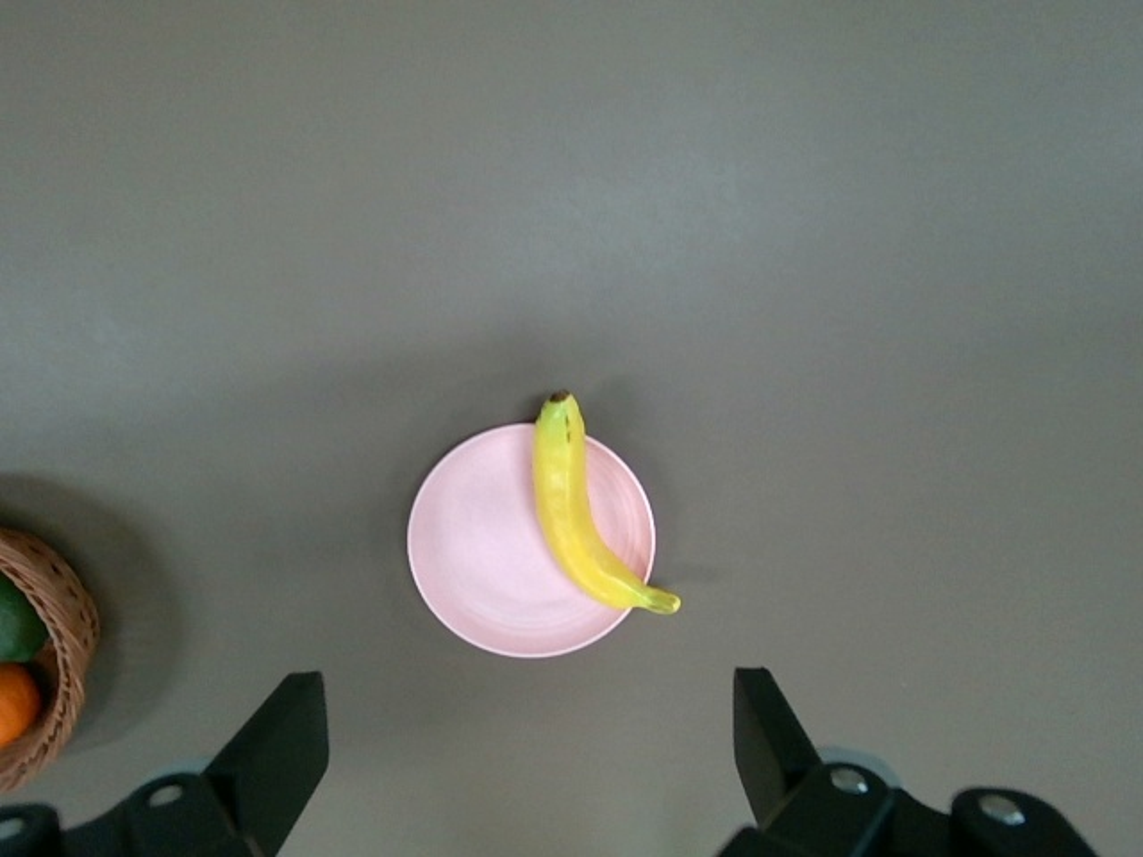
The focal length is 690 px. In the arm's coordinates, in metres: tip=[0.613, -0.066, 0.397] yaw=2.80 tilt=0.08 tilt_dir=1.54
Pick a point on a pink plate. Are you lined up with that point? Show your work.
Pink plate: pixel (486, 572)
Going straight down, the gripper lands at: (544, 425)
Offset right in the image ≈ -0.053 m
Offset up in the image ≈ -0.132 m
Image right, in the arm's axes = (cos(yaw), sin(yaw)) = (cos(2.80), sin(2.80)) = (-0.942, 0.335)
Image up, in the arm's axes = (-sin(yaw), cos(yaw)) = (-0.335, -0.942)
Move = offset right × image right + offset up × image up = -0.053 × (-0.942, 0.335) + (-0.132) × (-0.335, -0.942) = (0.094, 0.107) m
Goal = tip + move = (0.613, -0.066) + (0.094, 0.107) = (0.707, 0.041) m
Distance to move = √(0.094² + 0.107²) = 0.142 m
Lined up (within 0.02 m)? 0.142 ≥ 0.02, so no
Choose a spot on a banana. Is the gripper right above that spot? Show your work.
Banana: pixel (574, 540)
Going straight down, the gripper lands at: (544, 425)
Offset right in the image ≈ 0.020 m
Offset up in the image ≈ -0.093 m
Image right, in the arm's axes = (cos(yaw), sin(yaw)) = (cos(2.80), sin(2.80)) = (-0.942, 0.335)
Image up, in the arm's axes = (-sin(yaw), cos(yaw)) = (-0.335, -0.942)
Move = offset right × image right + offset up × image up = 0.020 × (-0.942, 0.335) + (-0.093) × (-0.335, -0.942) = (0.012, 0.094) m
Goal = tip + move = (0.613, -0.066) + (0.012, 0.094) = (0.625, 0.028) m
Distance to move = √(0.012² + 0.094²) = 0.095 m
Lined up (within 0.02 m)? 0.095 ≥ 0.02, so no
